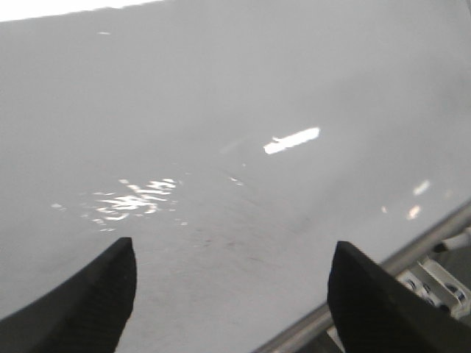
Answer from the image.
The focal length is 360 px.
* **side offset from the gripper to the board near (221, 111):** Left by 0.008m
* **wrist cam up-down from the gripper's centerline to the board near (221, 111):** Up by 0.012m
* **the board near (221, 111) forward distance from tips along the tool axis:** 0.172m
